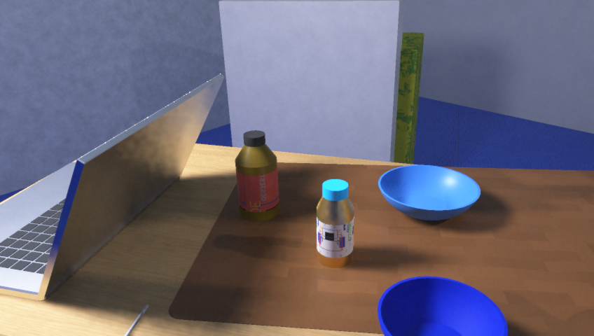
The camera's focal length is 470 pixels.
The nearer to the camera, of the bottle at column 257, row 178 and the laptop at column 96, row 197, is the laptop.
Along the camera's viewing axis, the bowl at column 429, row 191 is 72.2 cm out.
The spot at pixel column 168, row 233 is at a depth of 65.0 cm.
Between the spot at pixel column 408, row 182 and the spot at pixel column 317, row 234, the lens is nearest to the spot at pixel column 317, row 234.
The laptop at column 96, row 197 lies at a distance from the bottle at column 257, row 178 of about 21.5 cm.
From the bowl at column 429, row 191 to the spot at pixel column 13, row 254 it is 58.2 cm.
The camera sees the spot at pixel column 403, row 78 at a depth of 207.8 cm.
